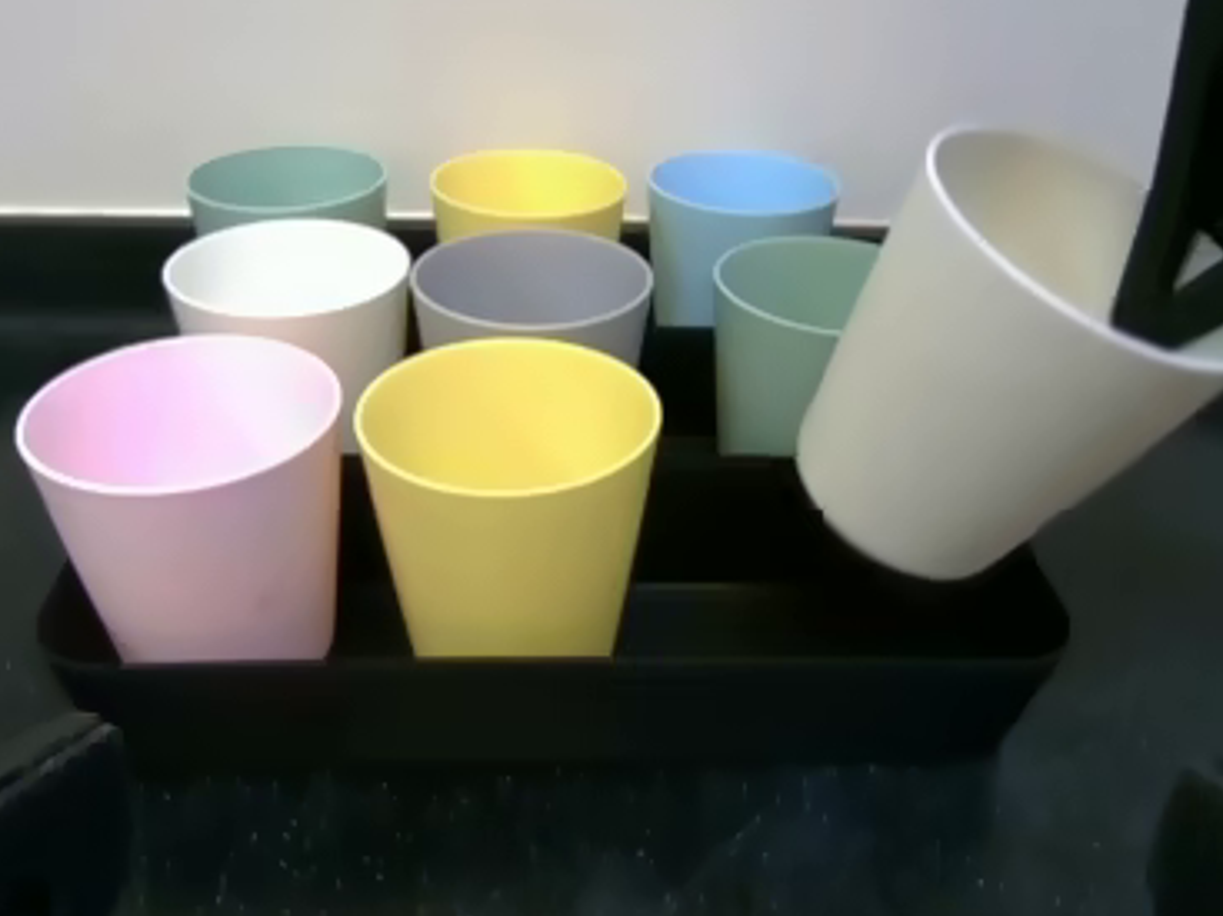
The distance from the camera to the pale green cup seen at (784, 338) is 31cm.
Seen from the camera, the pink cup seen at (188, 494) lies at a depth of 23cm.
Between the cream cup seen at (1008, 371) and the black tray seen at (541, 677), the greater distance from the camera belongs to the black tray.
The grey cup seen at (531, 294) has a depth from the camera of 36cm.
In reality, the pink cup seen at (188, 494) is 6cm wide.
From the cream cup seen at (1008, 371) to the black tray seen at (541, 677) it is 13cm.
